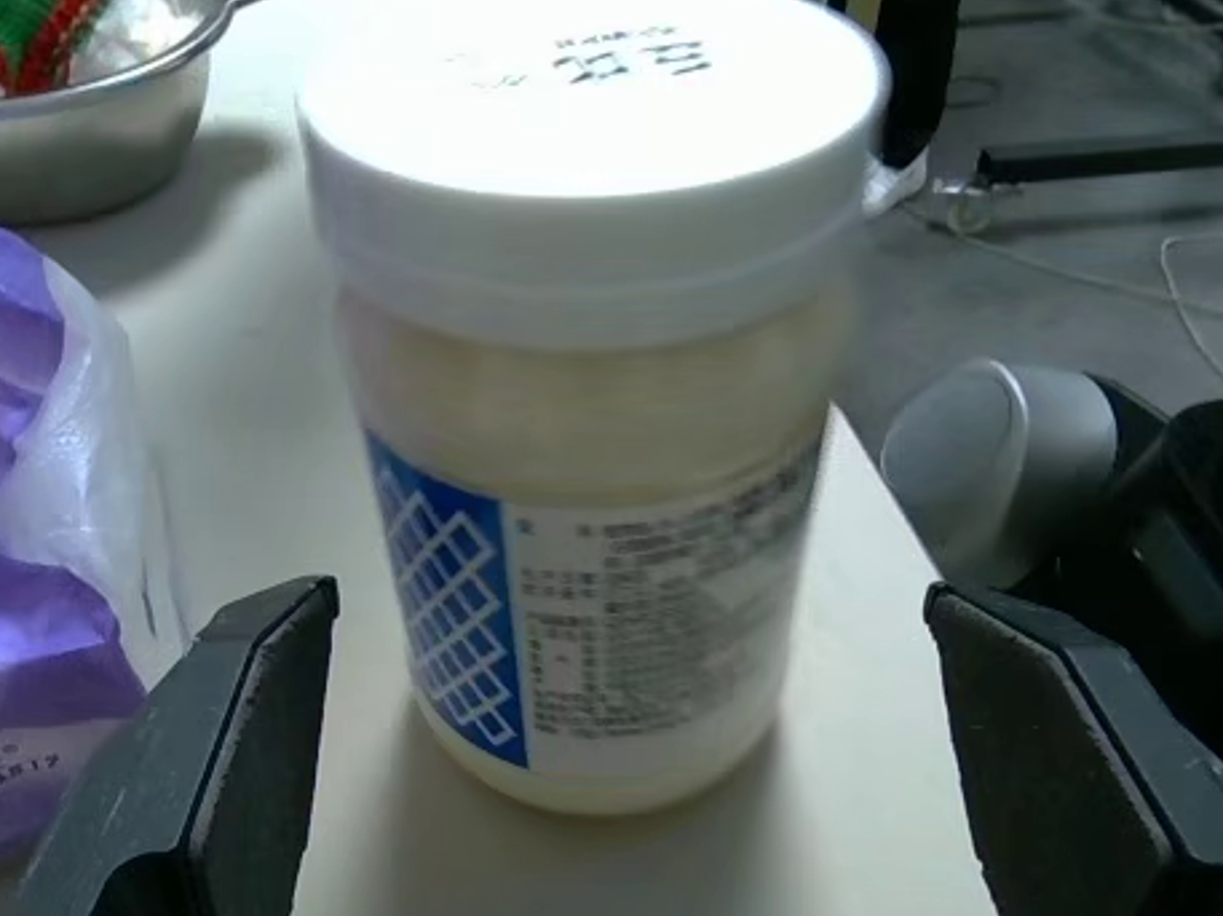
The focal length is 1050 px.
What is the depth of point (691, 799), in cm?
14.8
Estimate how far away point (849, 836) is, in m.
0.14
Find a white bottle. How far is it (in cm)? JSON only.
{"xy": [590, 180], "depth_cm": 8.5}
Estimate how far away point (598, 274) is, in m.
0.09
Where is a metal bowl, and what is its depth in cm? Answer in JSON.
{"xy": [70, 154], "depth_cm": 26.4}
